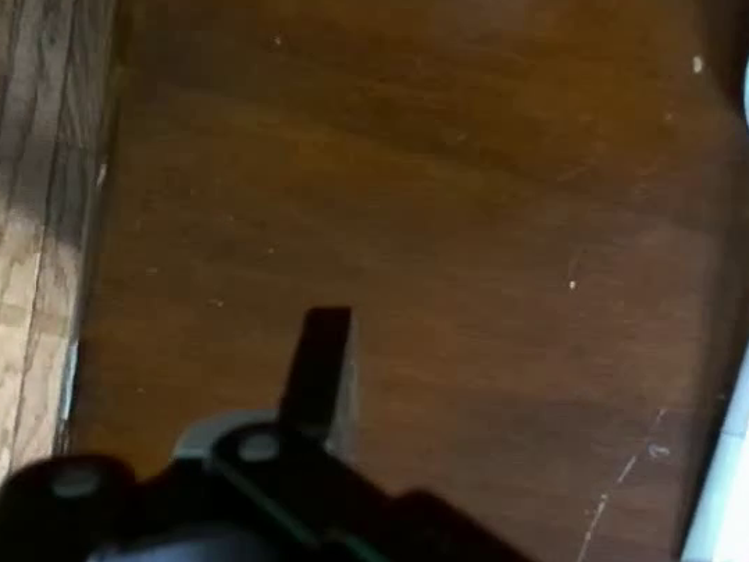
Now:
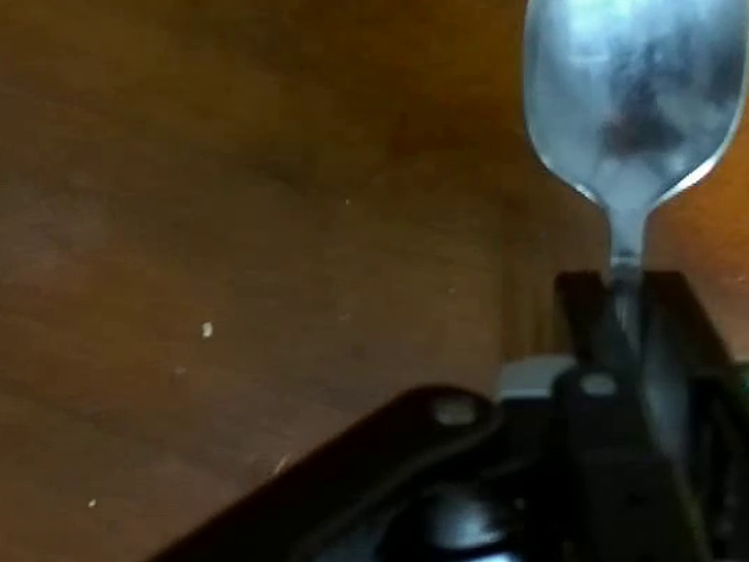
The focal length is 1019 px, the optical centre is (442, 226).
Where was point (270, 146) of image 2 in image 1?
out of view
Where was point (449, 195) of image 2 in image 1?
out of view
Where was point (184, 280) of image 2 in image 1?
[670, 7]
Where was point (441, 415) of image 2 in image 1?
on the gripper
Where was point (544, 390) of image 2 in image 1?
on the gripper
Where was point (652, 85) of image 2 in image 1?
out of view
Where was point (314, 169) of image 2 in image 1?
out of view
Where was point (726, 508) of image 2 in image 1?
on the gripper
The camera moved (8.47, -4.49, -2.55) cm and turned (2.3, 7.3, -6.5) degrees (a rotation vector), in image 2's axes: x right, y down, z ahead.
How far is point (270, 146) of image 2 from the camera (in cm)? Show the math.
Same point in image 1: out of view, so can't triangulate
Depth ≈ 23.2 cm
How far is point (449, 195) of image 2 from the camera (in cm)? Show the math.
Same point in image 1: out of view, so can't triangulate
Depth ≈ 23.7 cm
